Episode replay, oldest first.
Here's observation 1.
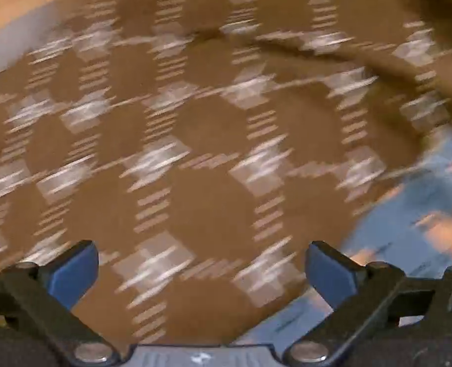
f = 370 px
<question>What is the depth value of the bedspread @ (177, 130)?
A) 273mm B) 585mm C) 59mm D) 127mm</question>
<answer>A)</answer>
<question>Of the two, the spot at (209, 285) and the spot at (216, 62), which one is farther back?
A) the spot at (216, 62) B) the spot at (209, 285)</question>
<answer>A)</answer>
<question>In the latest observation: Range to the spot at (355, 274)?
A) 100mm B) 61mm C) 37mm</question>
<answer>A)</answer>
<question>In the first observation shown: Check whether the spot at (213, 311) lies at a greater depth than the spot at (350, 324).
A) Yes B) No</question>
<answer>A)</answer>
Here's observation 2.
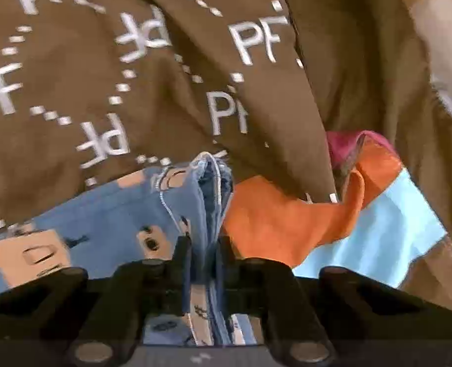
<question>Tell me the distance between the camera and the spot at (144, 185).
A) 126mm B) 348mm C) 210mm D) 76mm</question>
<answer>C)</answer>
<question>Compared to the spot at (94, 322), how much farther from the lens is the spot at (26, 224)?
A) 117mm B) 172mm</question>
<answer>A)</answer>
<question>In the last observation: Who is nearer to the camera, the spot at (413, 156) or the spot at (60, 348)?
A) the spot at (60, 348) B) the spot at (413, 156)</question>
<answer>A)</answer>
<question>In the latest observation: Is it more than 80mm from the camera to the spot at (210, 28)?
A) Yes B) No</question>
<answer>A)</answer>
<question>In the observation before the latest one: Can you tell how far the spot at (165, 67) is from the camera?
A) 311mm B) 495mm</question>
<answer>A)</answer>
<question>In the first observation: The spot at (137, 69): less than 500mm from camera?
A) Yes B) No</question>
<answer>A)</answer>
